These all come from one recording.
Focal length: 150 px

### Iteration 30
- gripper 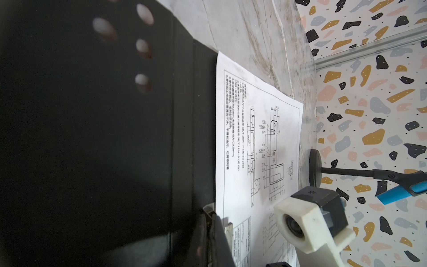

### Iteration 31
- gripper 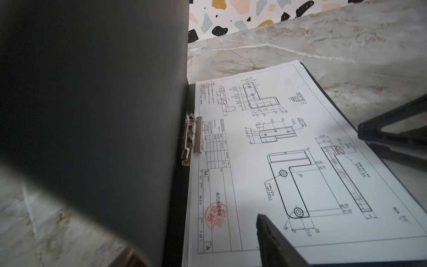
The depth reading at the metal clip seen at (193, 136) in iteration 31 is 236 millimetres.
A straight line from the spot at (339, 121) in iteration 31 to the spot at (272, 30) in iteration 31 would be 322 millimetres long.
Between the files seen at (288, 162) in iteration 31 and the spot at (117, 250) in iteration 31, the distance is 222 millimetres.
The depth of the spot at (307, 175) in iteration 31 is 174 millimetres.
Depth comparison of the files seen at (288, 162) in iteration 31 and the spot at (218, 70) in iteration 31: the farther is the spot at (218, 70) in iteration 31.
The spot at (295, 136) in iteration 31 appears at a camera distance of 206 millimetres.
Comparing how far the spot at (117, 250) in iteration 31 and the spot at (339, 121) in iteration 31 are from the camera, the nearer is the spot at (117, 250) in iteration 31.
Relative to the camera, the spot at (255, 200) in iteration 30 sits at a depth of 150 millimetres.
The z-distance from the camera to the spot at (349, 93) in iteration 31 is 233 millimetres.
